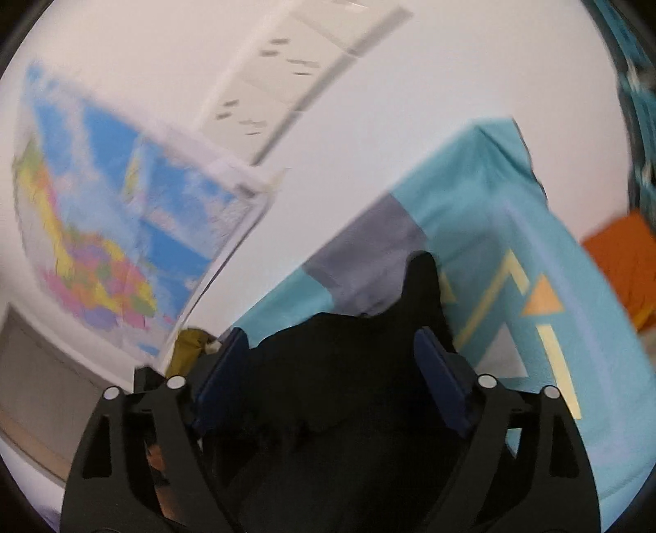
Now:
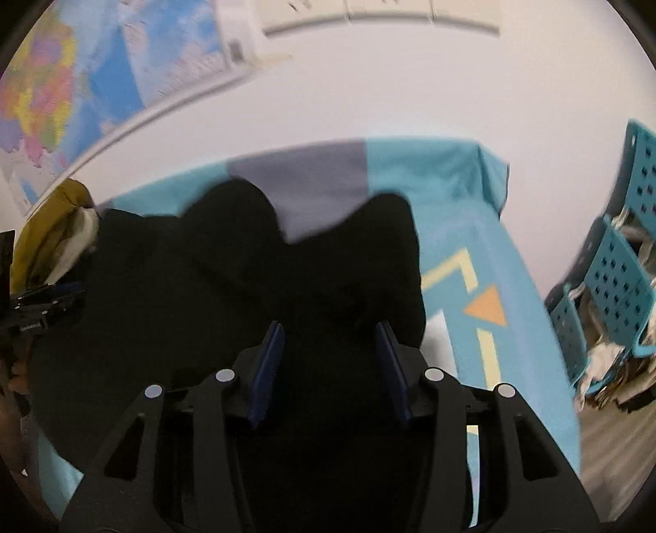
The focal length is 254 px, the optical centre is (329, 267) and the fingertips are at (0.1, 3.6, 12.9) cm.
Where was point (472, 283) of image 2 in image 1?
[523, 283]
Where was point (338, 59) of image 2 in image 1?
[321, 145]
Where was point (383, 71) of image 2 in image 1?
[360, 128]
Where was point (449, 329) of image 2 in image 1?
[513, 337]
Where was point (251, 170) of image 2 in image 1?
[324, 262]
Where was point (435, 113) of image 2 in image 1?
[425, 127]
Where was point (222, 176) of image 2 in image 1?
[304, 277]
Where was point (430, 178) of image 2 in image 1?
[461, 184]
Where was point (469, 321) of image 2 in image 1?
[529, 322]
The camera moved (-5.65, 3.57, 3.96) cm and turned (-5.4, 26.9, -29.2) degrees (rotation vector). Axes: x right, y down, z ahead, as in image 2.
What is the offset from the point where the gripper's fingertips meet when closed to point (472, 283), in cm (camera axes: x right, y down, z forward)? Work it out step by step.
In image 1: (523, 283)
Lens distortion: too large to triangulate
Estimated depth ≈ 16.2 cm
Right of the camera ≈ 10.3 cm
Down from the camera ≈ 1.1 cm
From the fingertips = (right, down, depth) − fingertips = (10.3, 1.1, 16.2) − (0.1, 3.6, 12.9) = (10.2, -2.5, 3.3) cm
Is that point where the fingertips would close? no
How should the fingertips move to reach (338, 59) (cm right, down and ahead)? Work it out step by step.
In image 1: (321, 145)
Lens distortion: large, but it mostly cancels out here
Without the rotation = (321, 145) rotated by (5.4, -26.9, 29.2) degrees = (272, 86)
Disparity in x = 272 − 338 = -66 px
Pixels from centre = 272 − 329 = -57 px
Depth = (focal length × move right − pixels from centre × move ahead) ÷ disparity = (254 × (-5.65) − (-57) × 3.96) ÷ (-66) = (-1435.1 − (-225.72)) ÷ (-66) = -1209.38 ÷ (-66) = 18.3 cm
Right of the camera ≈ 1.0 cm
Down from the camera ≈ -20.1 cm
From the fingertips = (right, down, depth) − fingertips = (1.0, -20.1, 18.3) − (0.1, 3.6, 12.9) = (0.9, -23.7, 5.4) cm
Is that point where the fingertips would close? no
